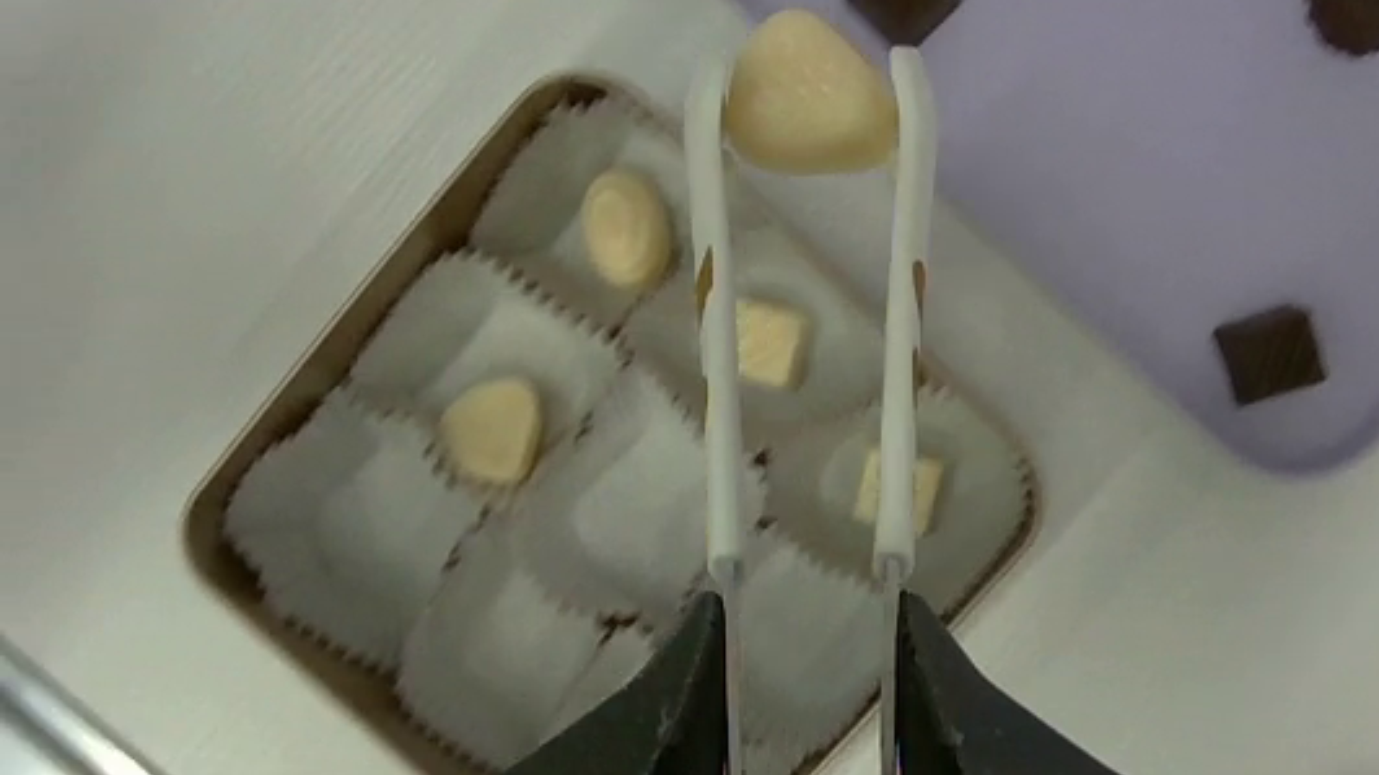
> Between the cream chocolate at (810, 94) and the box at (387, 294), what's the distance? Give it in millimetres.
Close to 173 millimetres.
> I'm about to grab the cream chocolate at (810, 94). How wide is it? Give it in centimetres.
My estimate is 2.8 centimetres.
